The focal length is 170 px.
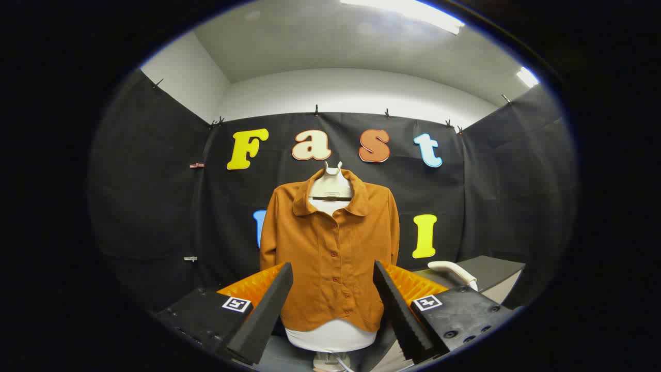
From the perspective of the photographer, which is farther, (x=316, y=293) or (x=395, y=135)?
(x=395, y=135)

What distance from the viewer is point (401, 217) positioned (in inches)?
36.17

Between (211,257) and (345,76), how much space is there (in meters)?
2.273

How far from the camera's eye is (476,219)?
2.724ft

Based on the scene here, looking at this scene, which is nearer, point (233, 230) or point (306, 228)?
point (306, 228)

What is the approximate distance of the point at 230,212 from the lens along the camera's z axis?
881mm

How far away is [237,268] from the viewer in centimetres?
83.2

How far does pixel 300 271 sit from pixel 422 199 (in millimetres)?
841

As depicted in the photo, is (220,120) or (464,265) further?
(220,120)

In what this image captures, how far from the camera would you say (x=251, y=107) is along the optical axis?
1.362m

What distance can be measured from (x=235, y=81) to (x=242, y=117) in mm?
952

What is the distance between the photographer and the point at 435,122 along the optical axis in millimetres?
1117

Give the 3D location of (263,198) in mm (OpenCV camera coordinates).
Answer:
(-406, 33, 902)

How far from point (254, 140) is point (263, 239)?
2.619 ft

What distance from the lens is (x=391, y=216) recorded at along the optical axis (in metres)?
0.500

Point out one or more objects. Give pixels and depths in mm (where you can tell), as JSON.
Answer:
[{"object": "white garment steamer", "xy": [446, 266], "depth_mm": 436}, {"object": "brown buttoned shirt", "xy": [330, 252], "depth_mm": 459}, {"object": "white mannequin torso", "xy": [332, 182], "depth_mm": 543}, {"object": "dark table", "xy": [490, 268]}]

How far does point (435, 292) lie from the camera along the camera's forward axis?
0.077 meters

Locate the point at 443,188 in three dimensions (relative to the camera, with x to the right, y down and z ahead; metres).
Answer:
(0.723, -0.036, 0.953)
